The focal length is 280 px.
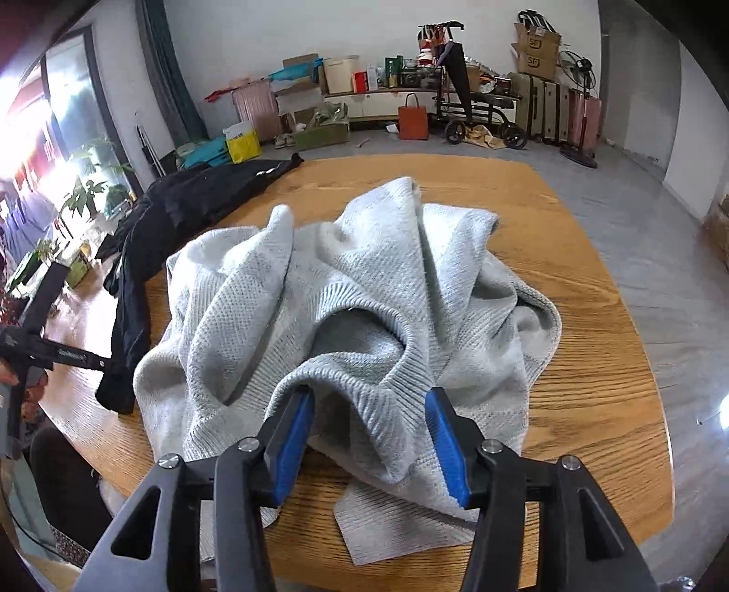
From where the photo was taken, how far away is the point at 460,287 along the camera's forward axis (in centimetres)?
22.1

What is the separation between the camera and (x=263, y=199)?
0.50 metres

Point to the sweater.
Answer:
(364, 291)

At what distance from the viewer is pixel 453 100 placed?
1.67 meters

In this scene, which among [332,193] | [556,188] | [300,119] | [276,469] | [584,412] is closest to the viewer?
[276,469]

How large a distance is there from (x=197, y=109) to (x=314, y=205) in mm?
3353

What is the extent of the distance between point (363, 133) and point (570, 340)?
2543mm

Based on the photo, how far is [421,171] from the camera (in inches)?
19.66

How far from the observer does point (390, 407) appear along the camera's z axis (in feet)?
0.45

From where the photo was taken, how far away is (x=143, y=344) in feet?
0.94

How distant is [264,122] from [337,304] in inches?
112.99

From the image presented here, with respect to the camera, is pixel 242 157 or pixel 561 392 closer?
pixel 561 392

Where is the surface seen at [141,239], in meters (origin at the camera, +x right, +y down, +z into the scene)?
(-0.435, -0.147, 0.390)

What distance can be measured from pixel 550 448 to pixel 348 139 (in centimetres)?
240.3

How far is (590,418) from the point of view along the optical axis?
0.596 ft

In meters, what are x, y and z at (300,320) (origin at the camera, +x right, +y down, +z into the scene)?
(-0.050, 0.003, 0.201)

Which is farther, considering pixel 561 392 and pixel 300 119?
pixel 300 119

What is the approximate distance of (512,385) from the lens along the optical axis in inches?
8.25

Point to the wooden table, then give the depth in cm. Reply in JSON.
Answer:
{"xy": [593, 364], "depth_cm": 21.4}
